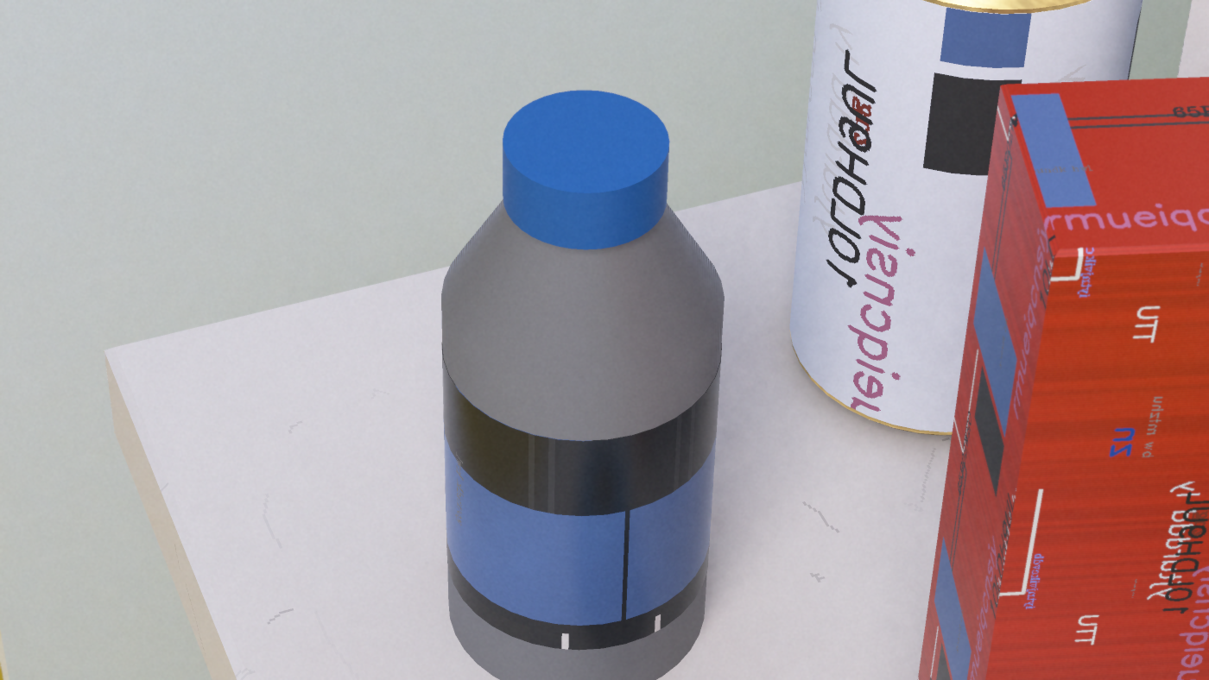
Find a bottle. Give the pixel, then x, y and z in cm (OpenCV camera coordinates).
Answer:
(580,405), at (-0.4, 1.2, 52.6)

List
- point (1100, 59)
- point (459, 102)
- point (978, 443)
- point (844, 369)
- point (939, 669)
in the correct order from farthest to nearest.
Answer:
point (459, 102)
point (844, 369)
point (1100, 59)
point (939, 669)
point (978, 443)

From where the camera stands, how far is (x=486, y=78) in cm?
95.7

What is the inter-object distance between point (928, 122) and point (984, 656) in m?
0.15

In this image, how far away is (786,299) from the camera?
2.207ft

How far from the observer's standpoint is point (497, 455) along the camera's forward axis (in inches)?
21.31

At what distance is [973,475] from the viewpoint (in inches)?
18.23

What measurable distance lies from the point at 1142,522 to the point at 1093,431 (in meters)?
0.02

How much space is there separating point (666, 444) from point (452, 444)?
0.142 feet

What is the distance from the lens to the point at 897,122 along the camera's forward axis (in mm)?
582

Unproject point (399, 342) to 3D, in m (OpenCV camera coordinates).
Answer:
(-0.047, 0.000, 0.659)

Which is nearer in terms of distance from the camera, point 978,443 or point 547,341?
point 978,443

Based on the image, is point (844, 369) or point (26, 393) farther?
point (26, 393)

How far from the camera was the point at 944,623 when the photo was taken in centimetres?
49.3

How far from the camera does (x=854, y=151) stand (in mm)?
595

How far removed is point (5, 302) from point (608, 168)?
47.1 centimetres

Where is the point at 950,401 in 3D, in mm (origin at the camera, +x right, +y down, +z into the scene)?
(75, 13, 627)

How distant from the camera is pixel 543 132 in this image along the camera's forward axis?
520 mm
